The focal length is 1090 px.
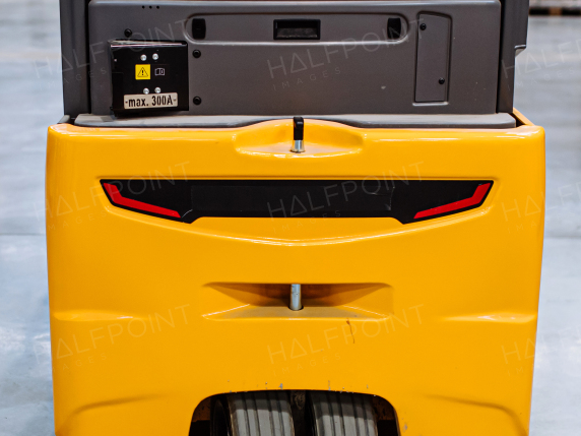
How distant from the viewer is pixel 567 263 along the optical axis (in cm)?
476

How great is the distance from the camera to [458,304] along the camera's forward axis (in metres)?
2.33

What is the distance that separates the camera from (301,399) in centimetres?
256

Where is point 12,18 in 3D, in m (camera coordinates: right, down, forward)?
(-3.51, -2.50, 13.78)

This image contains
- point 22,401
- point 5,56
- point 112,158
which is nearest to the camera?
point 112,158

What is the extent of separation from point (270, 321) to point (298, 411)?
0.45m

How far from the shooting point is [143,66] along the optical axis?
2.34 m

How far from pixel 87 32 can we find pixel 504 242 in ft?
3.28

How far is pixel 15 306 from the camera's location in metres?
4.10

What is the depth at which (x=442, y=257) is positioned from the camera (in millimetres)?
2288

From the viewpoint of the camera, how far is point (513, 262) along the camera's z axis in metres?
2.32

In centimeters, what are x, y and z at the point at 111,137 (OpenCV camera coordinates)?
(-36, -16, 220)

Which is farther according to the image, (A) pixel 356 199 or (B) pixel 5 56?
(B) pixel 5 56

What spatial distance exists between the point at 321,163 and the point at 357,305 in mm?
328

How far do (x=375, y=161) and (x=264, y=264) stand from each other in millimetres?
312

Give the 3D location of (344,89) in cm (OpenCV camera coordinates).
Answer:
(12, -29, 248)

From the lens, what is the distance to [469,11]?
2.44 metres

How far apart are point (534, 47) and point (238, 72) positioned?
397 inches

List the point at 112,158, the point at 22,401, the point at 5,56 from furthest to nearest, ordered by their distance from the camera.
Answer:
the point at 5,56, the point at 22,401, the point at 112,158

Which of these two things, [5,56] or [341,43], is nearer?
[341,43]

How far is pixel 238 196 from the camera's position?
7.36 feet

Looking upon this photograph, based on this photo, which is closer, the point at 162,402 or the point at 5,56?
the point at 162,402

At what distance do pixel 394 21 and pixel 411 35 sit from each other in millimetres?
49
